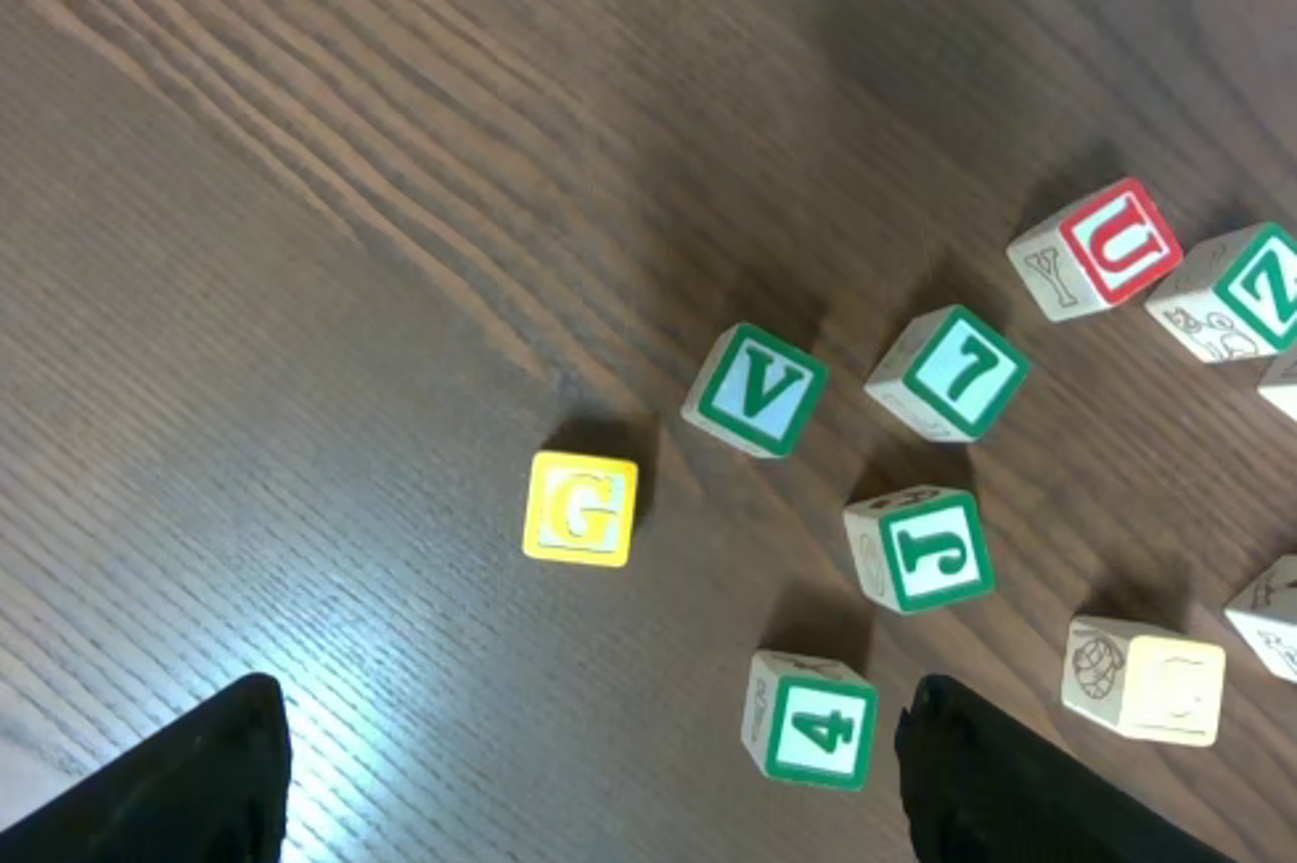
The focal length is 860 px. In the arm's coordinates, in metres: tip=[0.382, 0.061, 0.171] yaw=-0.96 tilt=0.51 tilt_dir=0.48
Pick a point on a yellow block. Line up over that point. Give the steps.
Yellow block: pixel (578, 517)
Spot straight below the gripper: (545, 567)
Gap right in the picture ≈ 0.009 m
Gap up in the picture ≈ 0.014 m
Picture right, in the arm's axes = (cos(yaw), sin(yaw)) = (cos(-0.96), sin(-0.96)) = (0.574, -0.819)
Picture up, in the arm's axes = (-sin(yaw), cos(yaw)) = (0.819, 0.574)
Move = gap right × picture right + gap up × picture up = 0.009 × (0.574, -0.819) + 0.014 × (0.819, 0.574) = (0.017, 0.001) m
New position = tip + move = (0.382, 0.061) + (0.017, 0.001) = (0.399, 0.062) m
Length of the move = √(0.017² + 0.001²) = 0.017 m
Lined up to begin with (within 0.02 m)? 0.017 < 0.02, so yes
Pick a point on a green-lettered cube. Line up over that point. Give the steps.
Green-lettered cube: pixel (808, 716)
Spot straight below the gripper: (545, 567)
Gap right in the picture ≈ 0.076 m
Gap up in the picture ≈ -0.041 m
Picture right, in the arm's axes = (cos(yaw), sin(yaw)) = (cos(-0.96), sin(-0.96)) = (0.574, -0.819)
Picture up, in the arm's axes = (-sin(yaw), cos(yaw)) = (0.819, 0.574)
Move = gap right × picture right + gap up × picture up = 0.076 × (0.574, -0.819) + (-0.041) × (0.819, 0.574) = (0.010, -0.086) m
New position = tip + move = (0.382, 0.061) + (0.010, -0.086) = (0.392, -0.025) m
Length of the move = √(0.010² + (-0.086)²) = 0.087 m
Lined up to begin with (within 0.02 m)? 0.087 ≥ 0.02, so no
